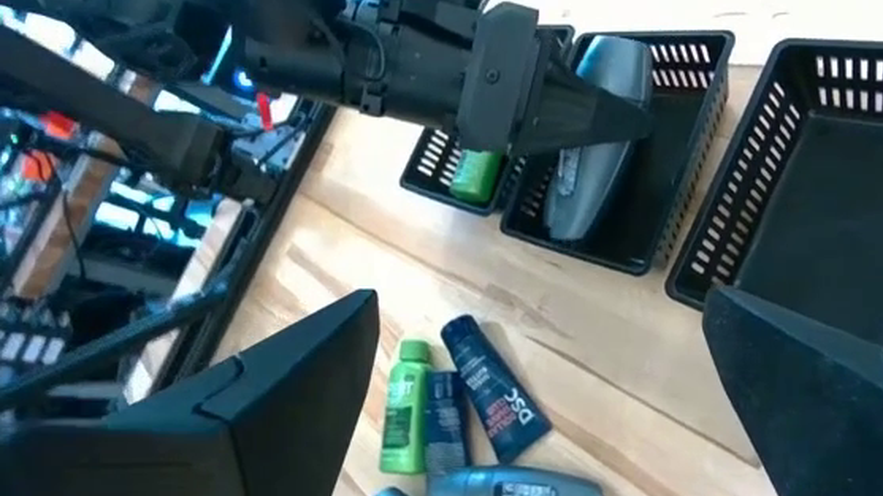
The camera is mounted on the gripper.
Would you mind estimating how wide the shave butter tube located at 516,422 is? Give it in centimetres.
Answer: About 3.6 cm.
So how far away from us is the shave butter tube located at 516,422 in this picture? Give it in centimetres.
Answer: About 34.8 cm.
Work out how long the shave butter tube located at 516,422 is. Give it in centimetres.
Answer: About 10.0 cm.
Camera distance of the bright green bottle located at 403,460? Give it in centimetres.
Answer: About 37.2 cm.
